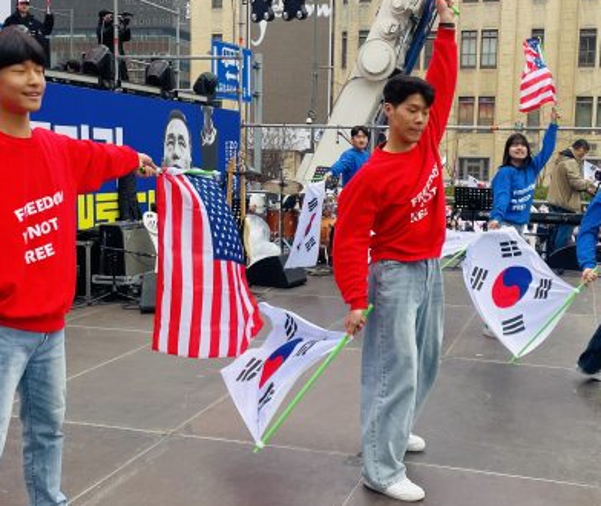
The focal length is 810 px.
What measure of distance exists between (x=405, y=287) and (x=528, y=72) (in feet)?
28.6

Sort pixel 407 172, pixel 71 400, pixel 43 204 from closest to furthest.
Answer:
pixel 43 204 < pixel 407 172 < pixel 71 400

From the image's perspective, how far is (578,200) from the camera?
12.2 meters

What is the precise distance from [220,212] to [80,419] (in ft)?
6.58

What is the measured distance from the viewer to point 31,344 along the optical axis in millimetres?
3085

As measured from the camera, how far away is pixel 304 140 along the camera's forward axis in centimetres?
3306

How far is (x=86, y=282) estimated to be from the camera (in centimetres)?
950

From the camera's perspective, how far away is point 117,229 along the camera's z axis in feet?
31.2

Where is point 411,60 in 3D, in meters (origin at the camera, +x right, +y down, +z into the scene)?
(2.18, -3.78, 15.82)

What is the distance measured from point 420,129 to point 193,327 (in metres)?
1.49

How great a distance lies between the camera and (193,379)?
6.23 meters

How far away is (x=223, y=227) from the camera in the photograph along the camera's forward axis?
4.15 meters

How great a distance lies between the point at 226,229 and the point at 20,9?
8861 millimetres

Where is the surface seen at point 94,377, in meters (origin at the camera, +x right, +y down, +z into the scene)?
(-1.59, 0.96, 6.31)

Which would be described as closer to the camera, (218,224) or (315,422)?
(218,224)

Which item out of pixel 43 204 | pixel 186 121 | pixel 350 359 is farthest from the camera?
pixel 186 121

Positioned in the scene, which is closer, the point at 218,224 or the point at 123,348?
the point at 218,224

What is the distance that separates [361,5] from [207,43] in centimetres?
1073

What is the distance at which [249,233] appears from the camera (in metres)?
10.7

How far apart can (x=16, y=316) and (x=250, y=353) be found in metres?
1.59

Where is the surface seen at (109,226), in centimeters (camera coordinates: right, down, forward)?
(-224, -32, 954)

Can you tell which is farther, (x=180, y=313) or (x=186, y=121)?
(x=186, y=121)

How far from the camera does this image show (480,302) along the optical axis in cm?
638
